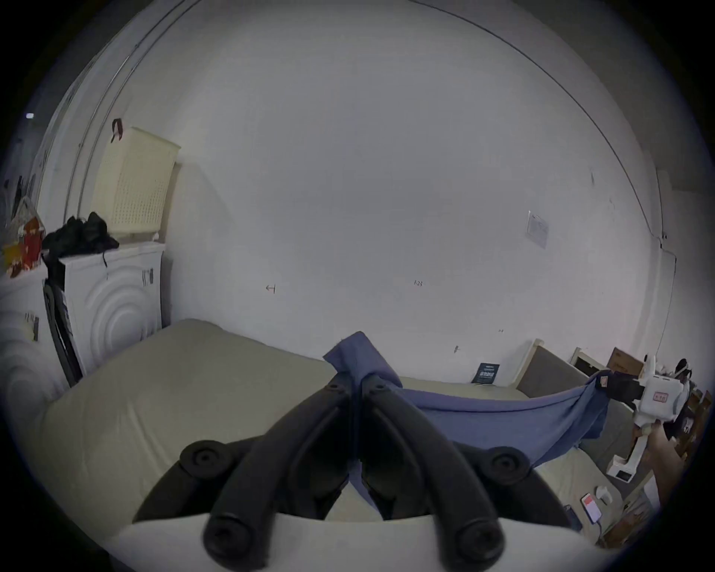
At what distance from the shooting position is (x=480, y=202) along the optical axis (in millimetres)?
863

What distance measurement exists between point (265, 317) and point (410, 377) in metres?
0.794

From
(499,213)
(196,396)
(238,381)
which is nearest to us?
(196,396)

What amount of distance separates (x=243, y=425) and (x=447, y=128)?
142.0cm

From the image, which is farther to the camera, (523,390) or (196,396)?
(523,390)

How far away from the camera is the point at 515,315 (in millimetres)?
1008

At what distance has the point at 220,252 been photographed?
85.1 cm

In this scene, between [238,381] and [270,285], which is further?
[270,285]

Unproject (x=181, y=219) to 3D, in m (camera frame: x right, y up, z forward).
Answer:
(-0.907, 0.349, 0.798)

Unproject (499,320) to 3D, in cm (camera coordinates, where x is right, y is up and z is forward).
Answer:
(79.8, -18.6, 100.4)

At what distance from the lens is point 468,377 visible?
1067mm

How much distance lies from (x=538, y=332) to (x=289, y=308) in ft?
5.043

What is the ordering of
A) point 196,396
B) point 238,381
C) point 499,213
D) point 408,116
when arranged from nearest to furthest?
point 196,396
point 238,381
point 408,116
point 499,213

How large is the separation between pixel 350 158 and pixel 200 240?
803 mm

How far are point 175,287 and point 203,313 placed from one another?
23.0cm

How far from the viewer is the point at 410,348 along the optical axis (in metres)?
0.996

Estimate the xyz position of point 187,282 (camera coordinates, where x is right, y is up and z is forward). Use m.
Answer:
(-0.885, 0.022, 0.869)

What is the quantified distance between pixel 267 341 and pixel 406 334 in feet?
2.202

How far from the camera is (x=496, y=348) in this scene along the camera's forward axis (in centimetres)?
104.4

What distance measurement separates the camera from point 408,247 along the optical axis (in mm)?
893

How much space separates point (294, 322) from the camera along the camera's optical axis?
93.7 centimetres

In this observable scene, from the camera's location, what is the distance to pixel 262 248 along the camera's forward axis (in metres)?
0.861
